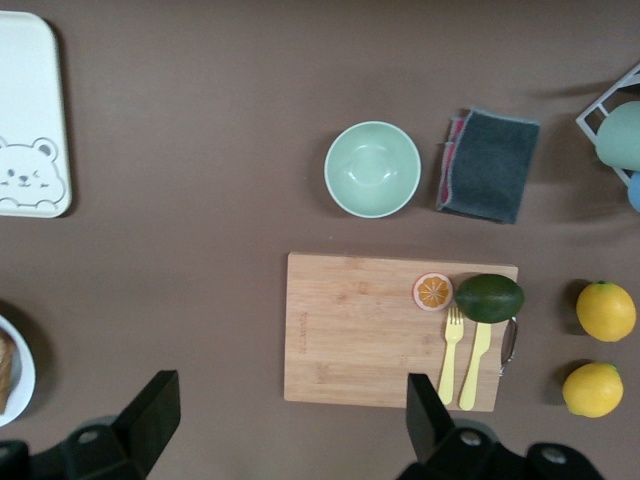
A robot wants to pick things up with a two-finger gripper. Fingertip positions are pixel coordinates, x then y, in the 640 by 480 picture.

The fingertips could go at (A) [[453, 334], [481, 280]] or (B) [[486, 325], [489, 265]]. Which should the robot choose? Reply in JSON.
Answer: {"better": "B", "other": "finger_hits_object"}

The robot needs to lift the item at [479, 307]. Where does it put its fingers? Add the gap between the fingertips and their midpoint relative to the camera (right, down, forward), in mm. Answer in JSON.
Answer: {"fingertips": [[471, 323], [506, 271]], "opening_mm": 87, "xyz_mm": [229, 77, 531]}

